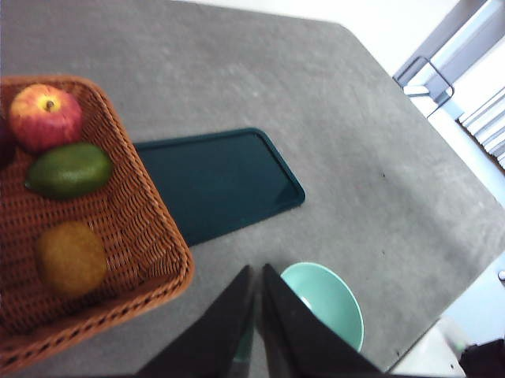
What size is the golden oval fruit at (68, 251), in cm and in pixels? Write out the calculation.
Real span ≈ 6.9 cm
Edge pixels: (58, 225), (85, 295)
Apparent span = √((85 - 58)² + (295 - 225)²) = 75 px
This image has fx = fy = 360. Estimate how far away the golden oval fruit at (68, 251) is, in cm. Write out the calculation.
Distance from the camera = focal length × real span / apparent span = 360 × 6.9 / 75 = 33.1 cm
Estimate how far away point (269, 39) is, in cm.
84.3
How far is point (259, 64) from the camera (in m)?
0.761
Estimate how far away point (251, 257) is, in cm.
47.3
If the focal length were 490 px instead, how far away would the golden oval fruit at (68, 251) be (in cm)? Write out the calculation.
Distance from the camera = focal length × real span / apparent span = 490 × 6.9 / 75 = 45.1 cm
